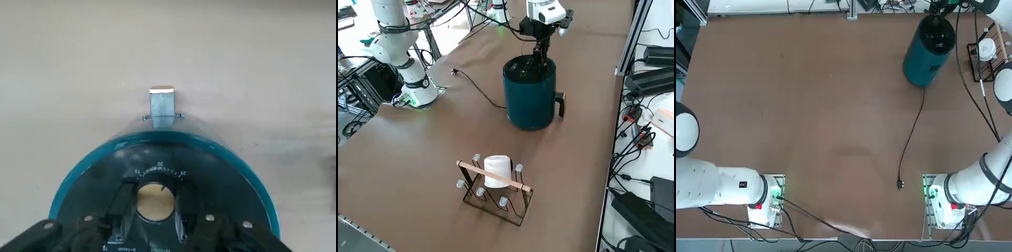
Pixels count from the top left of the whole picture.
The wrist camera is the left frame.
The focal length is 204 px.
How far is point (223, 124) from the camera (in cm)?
42.4
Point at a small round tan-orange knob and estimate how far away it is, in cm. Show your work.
Pixel: (156, 200)
Opposite edges: (155, 182), (155, 220)
Size in the image = 220 - 182 = 38 px
Real size ≈ 3.0 cm
Distance from the camera = focal length · real size / size in the image = 204 · 3.0 / 38 = 16.1 cm
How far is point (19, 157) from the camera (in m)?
0.448
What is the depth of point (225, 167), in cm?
16.9
